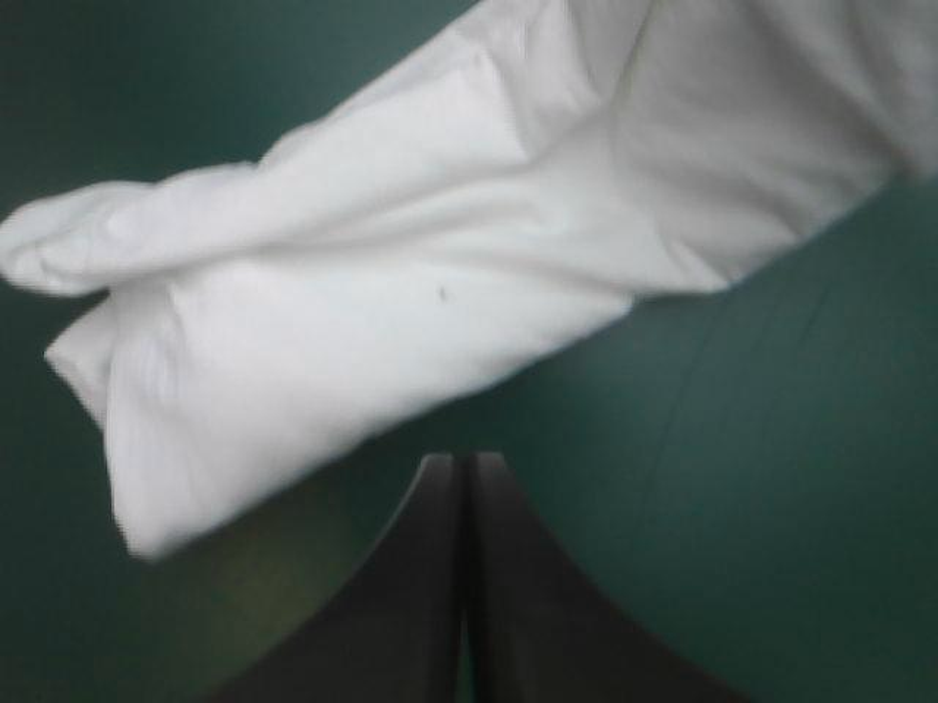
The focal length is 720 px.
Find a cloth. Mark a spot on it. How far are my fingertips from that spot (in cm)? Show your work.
Where the fingertips would meet: pixel (472, 505), depth ≈ 12.0 cm
Cloth: pixel (572, 160), depth ≈ 26.6 cm
Ahead = object depth - fingertip depth = 26.6 - 12.0 = 14.6 cm
Right of the fingertips ≈ 3.8 cm
Down from the fingertips ≈ -8.9 cm
Distance = √(ahead² + right² + down²) = √(14.6² + 3.8² + (-8.9)²) = 17.5 cm
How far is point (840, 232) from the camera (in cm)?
26.6
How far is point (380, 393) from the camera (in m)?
0.259
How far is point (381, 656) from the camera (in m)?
0.065
